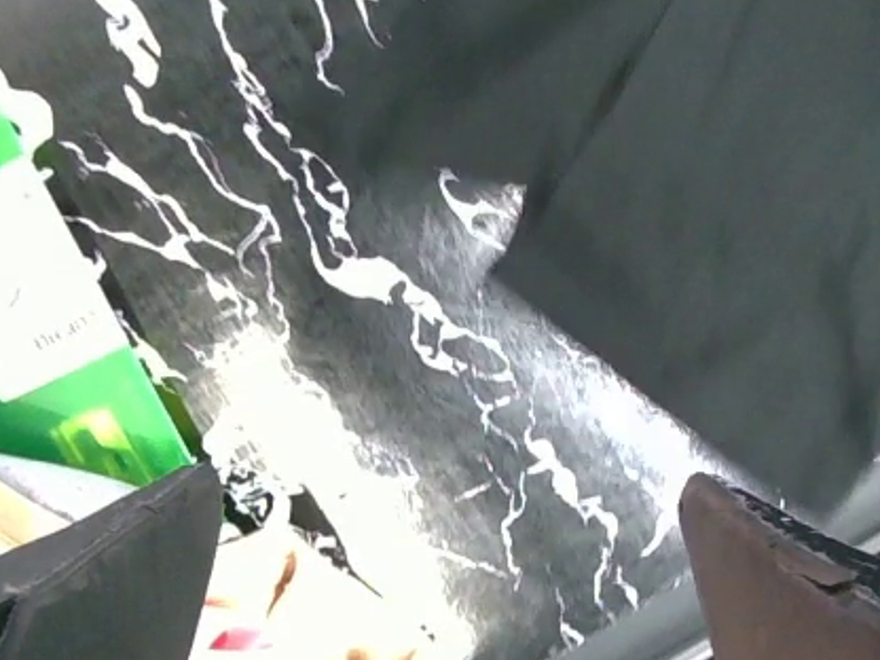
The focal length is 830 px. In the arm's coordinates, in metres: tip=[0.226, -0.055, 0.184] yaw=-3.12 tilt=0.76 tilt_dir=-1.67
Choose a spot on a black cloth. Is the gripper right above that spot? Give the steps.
Black cloth: at (809, 113)
Spot straight below the gripper: (408, 382)
Error right in the picture ≈ 0.151 m
Error up in the picture ≈ 0.104 m
Picture right, in the arm's axes = (cos(yaw), sin(yaw)) = (cos(-3.12), sin(-3.12)) = (-1.000, -0.022)
Picture up, in the arm's axes = (-sin(yaw), cos(yaw)) = (0.022, -1.000)
Move = error right * picture right + error up * picture up = 0.151 * (-1.000, -0.022) + 0.104 * (0.022, -1.000) = (-0.149, -0.107) m
Goal = tip + move = (0.226, -0.055) + (-0.149, -0.107) = (0.077, -0.162) m
Distance to move = sqrt((-0.149)^2 + (-0.107)^2) = 0.183 m
Lined up (within 0.02 m)? 0.183 >= 0.02, so no
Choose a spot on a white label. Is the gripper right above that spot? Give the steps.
White label: at (5, 269)
Spot straight below the gripper: (408, 382)
Error right in the picture ≈ -0.143 m
Error up in the picture ≈ 0.041 m
Picture right, in the arm's axes = (cos(yaw), sin(yaw)) = (cos(-3.12), sin(-3.12)) = (-1.000, -0.022)
Picture up, in the arm's axes = (-sin(yaw), cos(yaw)) = (0.022, -1.000)
Move = error right * picture right + error up * picture up = -0.143 * (-1.000, -0.022) + 0.041 * (0.022, -1.000) = (0.144, -0.038) m
Goal = tip + move = (0.226, -0.055) + (0.144, -0.038) = (0.370, -0.093) m
Distance to move = sqrt(0.144^2 + (-0.038)^2) = 0.149 m
Lined up (within 0.02 m)? 0.149 >= 0.02, so no
